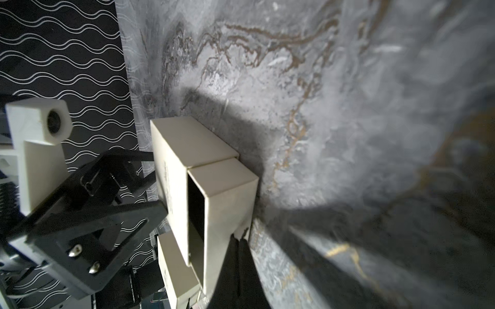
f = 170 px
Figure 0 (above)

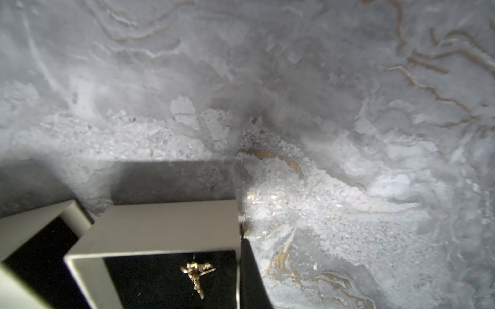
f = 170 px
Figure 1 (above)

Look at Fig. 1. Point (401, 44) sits 8.1 centimetres from the camera.
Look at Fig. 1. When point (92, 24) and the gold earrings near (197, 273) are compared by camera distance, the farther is the gold earrings near (197, 273).
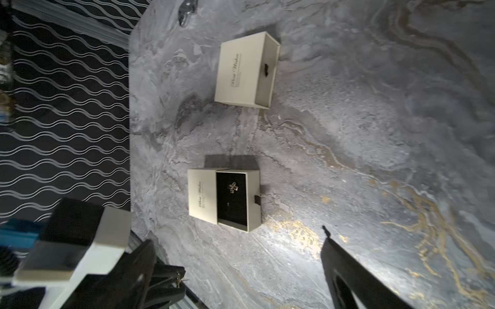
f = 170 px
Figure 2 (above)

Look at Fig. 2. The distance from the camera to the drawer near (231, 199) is 26.1 centimetres.
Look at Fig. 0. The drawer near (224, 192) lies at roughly 8.2 centimetres from the camera.
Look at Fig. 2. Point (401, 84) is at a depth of 15.0 centimetres.
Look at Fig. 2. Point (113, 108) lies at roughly 69.4 centimetres from the camera.
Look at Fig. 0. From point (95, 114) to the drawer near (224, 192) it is 63.0 centimetres.
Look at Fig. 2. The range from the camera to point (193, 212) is 30.3 centimetres.
